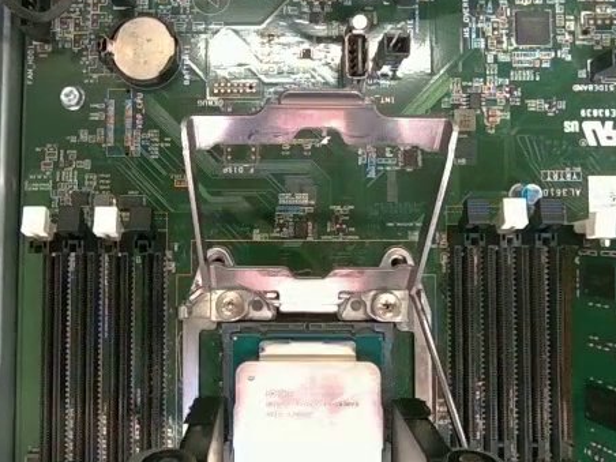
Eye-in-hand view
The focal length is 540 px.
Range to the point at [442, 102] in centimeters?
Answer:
17.1 centimeters.
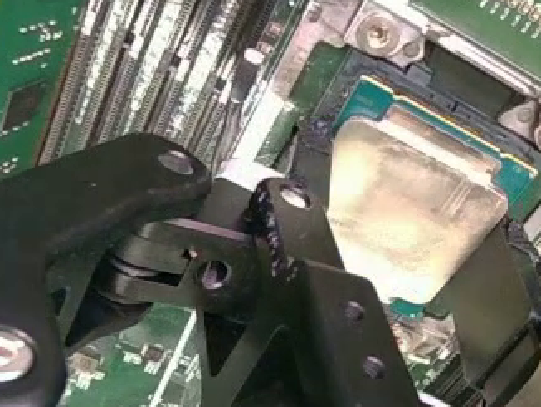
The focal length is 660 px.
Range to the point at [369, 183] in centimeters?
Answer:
14.3 centimeters.
